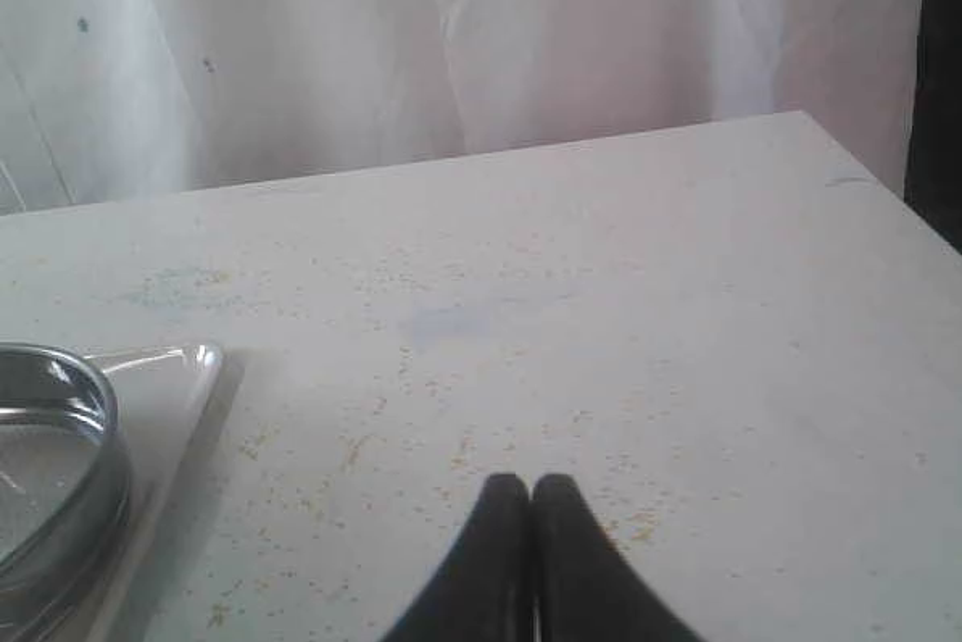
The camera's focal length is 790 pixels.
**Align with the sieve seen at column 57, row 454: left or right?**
Left for the sieve seen at column 57, row 454.

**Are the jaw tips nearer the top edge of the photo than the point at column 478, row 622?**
Yes.

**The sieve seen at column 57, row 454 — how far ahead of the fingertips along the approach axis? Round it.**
Roughly 10 inches ahead of the tips.

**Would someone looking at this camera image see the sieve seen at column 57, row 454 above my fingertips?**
Yes.

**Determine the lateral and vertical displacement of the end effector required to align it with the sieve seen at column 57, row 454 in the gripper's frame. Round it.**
The gripper should go 9 inches left and 5 inches down.

